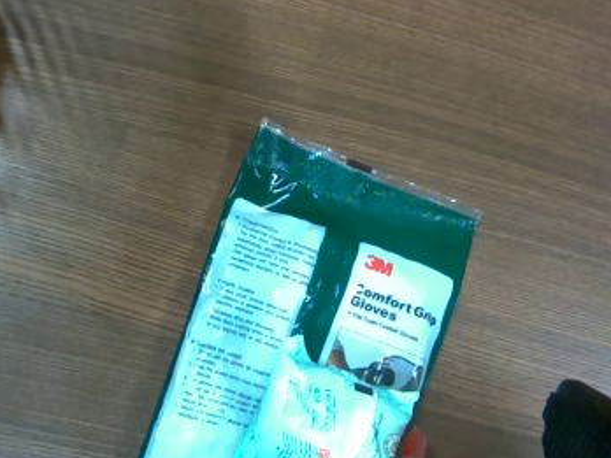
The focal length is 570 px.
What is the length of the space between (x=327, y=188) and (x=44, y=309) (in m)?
0.163

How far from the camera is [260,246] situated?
11.75 inches

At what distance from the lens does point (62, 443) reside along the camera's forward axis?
0.280m

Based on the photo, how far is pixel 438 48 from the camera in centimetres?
35.0

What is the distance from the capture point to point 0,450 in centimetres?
27.3

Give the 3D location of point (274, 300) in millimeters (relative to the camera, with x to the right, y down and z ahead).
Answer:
(-17, 37, 296)

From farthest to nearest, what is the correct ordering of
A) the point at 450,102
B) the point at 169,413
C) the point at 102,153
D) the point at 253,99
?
the point at 450,102
the point at 253,99
the point at 102,153
the point at 169,413

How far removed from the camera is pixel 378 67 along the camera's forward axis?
340 mm

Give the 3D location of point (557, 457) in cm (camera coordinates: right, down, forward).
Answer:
(3.9, 3.6, 9.4)

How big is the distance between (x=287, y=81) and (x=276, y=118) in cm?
2.3

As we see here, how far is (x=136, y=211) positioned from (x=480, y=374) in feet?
0.699

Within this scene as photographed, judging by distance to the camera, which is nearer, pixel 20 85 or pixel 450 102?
pixel 20 85

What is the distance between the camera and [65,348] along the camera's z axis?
28.5 cm

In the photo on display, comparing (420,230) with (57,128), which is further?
(420,230)

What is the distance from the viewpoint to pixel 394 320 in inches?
12.17

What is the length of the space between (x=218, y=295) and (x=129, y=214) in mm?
65

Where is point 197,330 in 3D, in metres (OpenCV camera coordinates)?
(-0.055, 0.052, 0.287)

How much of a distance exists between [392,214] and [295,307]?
76 mm

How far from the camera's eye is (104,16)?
30.6 cm

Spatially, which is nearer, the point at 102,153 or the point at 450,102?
the point at 102,153

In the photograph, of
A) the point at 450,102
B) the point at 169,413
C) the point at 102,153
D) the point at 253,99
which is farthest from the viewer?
the point at 450,102

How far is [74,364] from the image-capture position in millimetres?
285

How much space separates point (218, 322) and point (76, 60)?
0.533 feet
